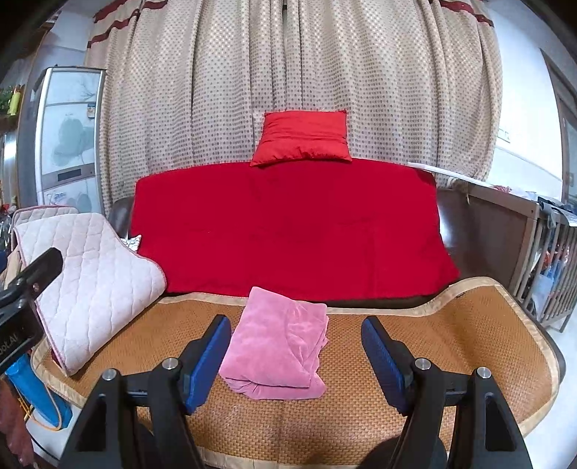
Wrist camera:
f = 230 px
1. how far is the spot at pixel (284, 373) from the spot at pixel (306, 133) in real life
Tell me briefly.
Approximately 92.1 cm.
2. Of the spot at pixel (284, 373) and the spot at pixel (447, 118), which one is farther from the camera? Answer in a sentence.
The farther one is the spot at pixel (447, 118).
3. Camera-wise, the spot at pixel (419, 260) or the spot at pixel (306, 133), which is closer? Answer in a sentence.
The spot at pixel (419, 260) is closer to the camera.
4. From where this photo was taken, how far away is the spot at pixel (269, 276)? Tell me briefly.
About 77.7 cm.
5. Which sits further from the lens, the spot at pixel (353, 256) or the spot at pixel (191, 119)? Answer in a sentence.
I think the spot at pixel (191, 119).
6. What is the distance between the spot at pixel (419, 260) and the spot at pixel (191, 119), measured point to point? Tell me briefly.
Roughly 127.1 cm.
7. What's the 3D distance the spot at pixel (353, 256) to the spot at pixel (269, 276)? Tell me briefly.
Around 29.7 cm, point to point.
